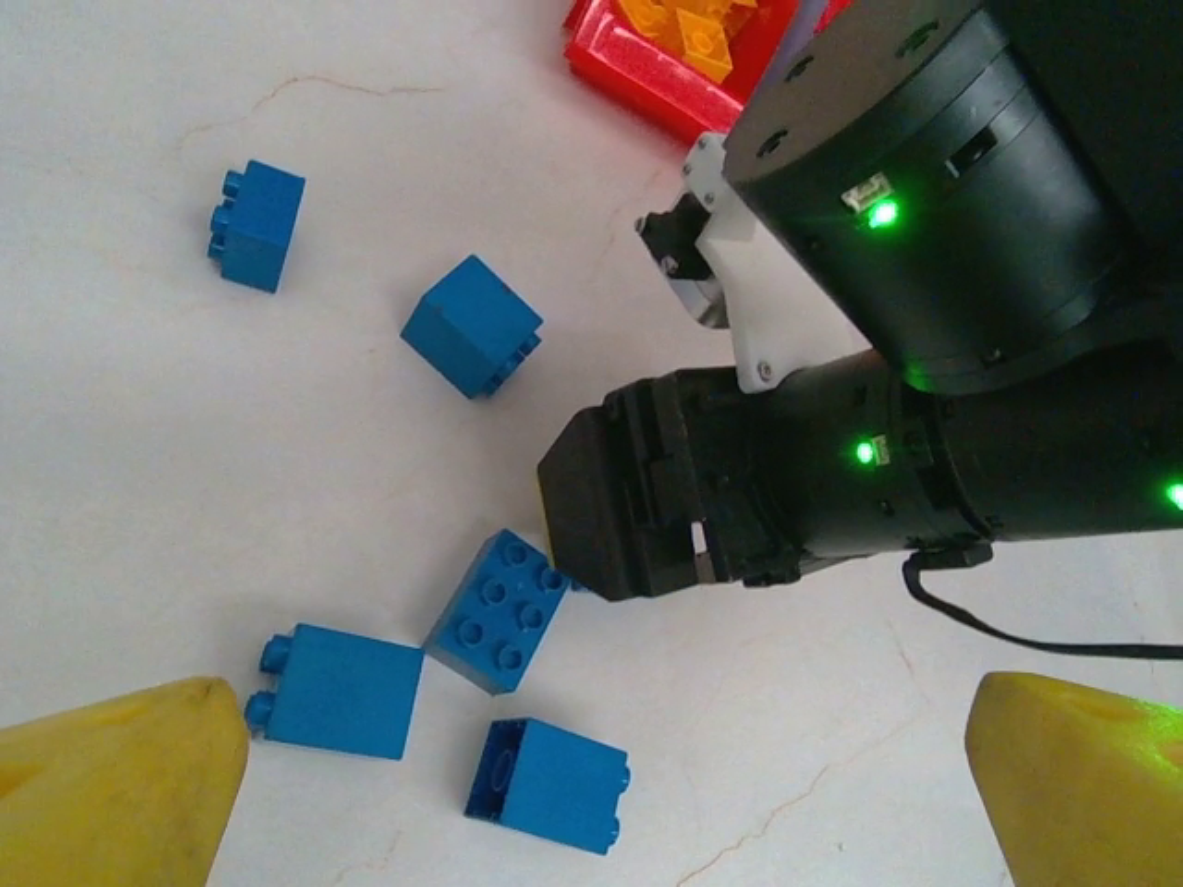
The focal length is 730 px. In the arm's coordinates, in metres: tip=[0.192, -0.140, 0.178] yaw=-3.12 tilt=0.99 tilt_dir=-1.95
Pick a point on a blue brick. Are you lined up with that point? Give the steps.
Blue brick: at (346, 688)
Where the gripper would land if it went straight down: (358, 746)
Offset right in the image ≈ -0.006 m
Offset up in the image ≈ 0.016 m
Image right, in the arm's axes = (cos(yaw), sin(yaw)) = (cos(-3.12), sin(-3.12)) = (-1.000, -0.022)
Image up, in the arm's axes = (-sin(yaw), cos(yaw)) = (0.022, -1.000)
Move = offset right * image right + offset up * image up = -0.006 * (-1.000, -0.022) + 0.016 * (0.022, -1.000) = (0.006, -0.016) m
Target = tip + move = (0.192, -0.140) + (0.006, -0.016) = (0.198, -0.156) m
Length of the move = sqrt(0.006^2 + (-0.016)^2) = 0.017 m
Lined up (within 0.02 m)? 0.017 < 0.02, so yes
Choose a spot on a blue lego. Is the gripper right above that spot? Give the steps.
Blue lego: at (252, 226)
Where the gripper would land if it went straight down: (358, 746)
Offset right in the image ≈ -0.056 m
Offset up in the image ≈ 0.159 m
Image right, in the arm's axes = (cos(yaw), sin(yaw)) = (cos(-3.12), sin(-3.12)) = (-1.000, -0.022)
Image up, in the arm's axes = (-sin(yaw), cos(yaw)) = (0.022, -1.000)
Move = offset right * image right + offset up * image up = -0.056 * (-1.000, -0.022) + 0.159 * (0.022, -1.000) = (0.059, -0.158) m
Target = tip + move = (0.192, -0.140) + (0.059, -0.158) = (0.251, -0.298) m
Length of the move = sqrt(0.059^2 + (-0.158)^2) = 0.169 m
Lined up (within 0.02 m)? 0.169 >= 0.02, so no
